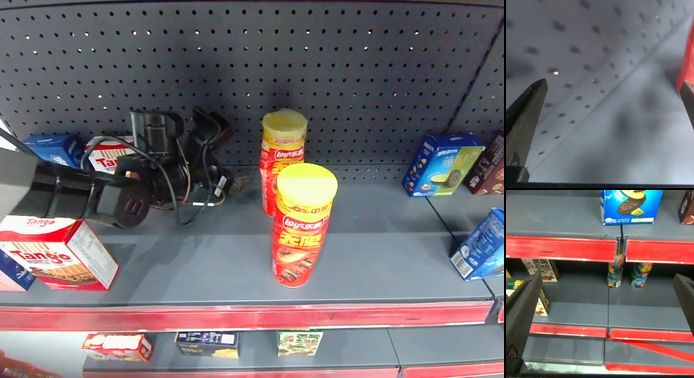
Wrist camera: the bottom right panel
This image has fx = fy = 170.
Query: What's the depth of the red price rail at (x=524, y=245) in this frame? Reply in plain English.
Result: I'd say 31.5 cm.
Query: What's the z-distance of the spot at pixel (x=594, y=232) from the camera? Reply in plain English.
Result: 31.0 cm, roughly.
Query: I need to know which of the spot at pixel (x=663, y=249) and the spot at pixel (x=528, y=349) is farther from the camera. Reply in plain English.
Result: the spot at pixel (x=528, y=349)
Query: How much farther than the spot at pixel (x=522, y=329) is the spot at pixel (x=678, y=354) from the camera? Reply in plain English.
Result: Close to 79.1 cm.
